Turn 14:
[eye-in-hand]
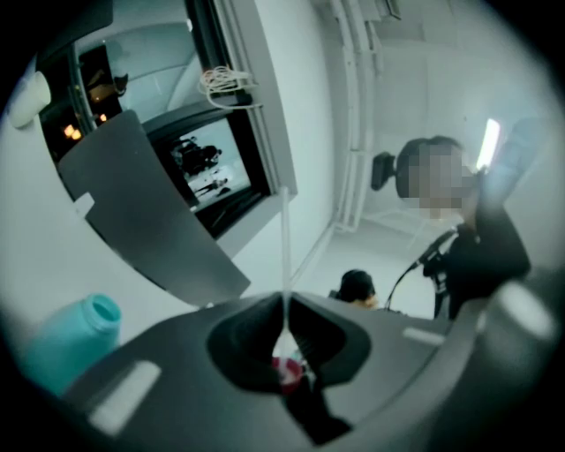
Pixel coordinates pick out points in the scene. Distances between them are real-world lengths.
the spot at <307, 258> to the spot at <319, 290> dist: 49.2 cm
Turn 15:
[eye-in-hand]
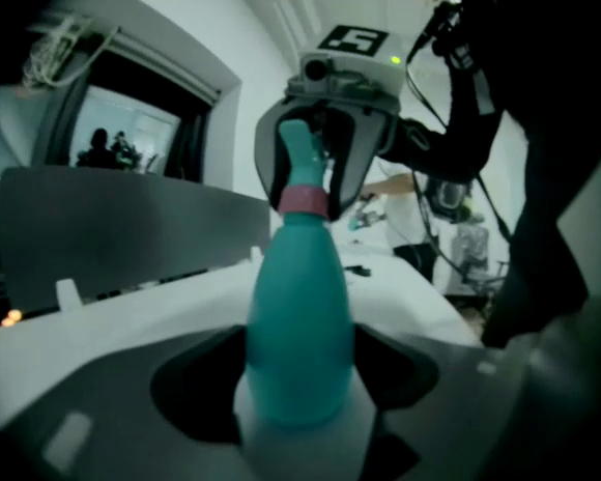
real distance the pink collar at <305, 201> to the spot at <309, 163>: 2.4 cm
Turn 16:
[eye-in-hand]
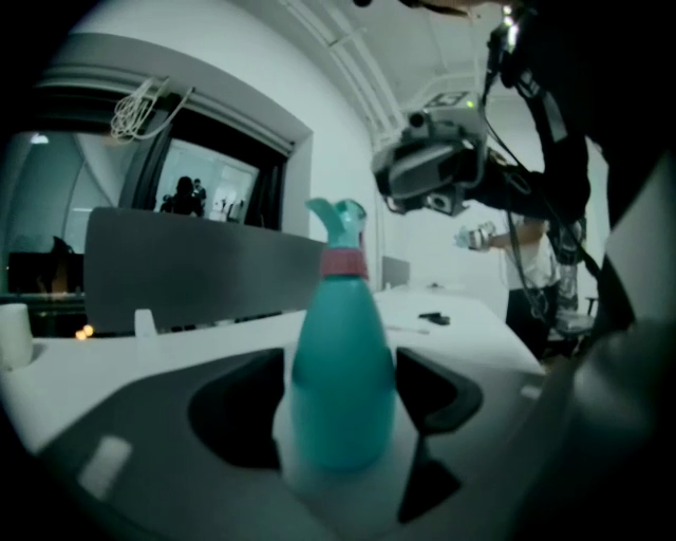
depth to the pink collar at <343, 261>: 8.8 cm
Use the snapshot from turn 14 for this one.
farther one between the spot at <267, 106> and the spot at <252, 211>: the spot at <252, 211>
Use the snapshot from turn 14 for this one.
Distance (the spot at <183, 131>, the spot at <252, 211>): 76.1 cm
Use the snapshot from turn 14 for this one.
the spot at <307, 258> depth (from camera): 184.6 cm
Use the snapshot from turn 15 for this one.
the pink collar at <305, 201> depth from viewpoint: 8.1 cm
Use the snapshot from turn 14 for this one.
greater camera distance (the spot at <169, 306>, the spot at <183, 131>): the spot at <183, 131>
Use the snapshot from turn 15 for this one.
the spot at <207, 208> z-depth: 40.1 cm
